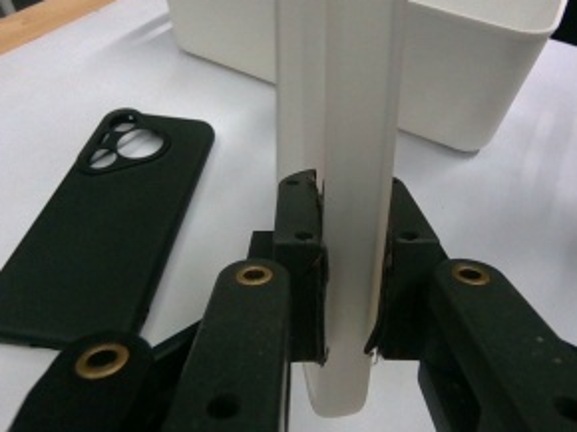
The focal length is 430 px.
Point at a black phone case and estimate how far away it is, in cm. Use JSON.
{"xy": [72, 289], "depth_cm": 20.6}
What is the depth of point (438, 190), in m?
0.275
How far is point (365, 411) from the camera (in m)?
0.186
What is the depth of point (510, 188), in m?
0.279
